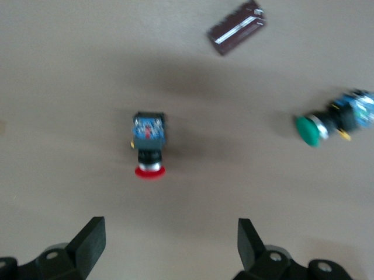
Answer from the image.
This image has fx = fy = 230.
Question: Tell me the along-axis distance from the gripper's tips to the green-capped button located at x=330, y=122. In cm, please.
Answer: 9.4 cm.

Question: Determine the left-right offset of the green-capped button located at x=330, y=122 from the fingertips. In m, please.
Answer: Right by 0.171 m.

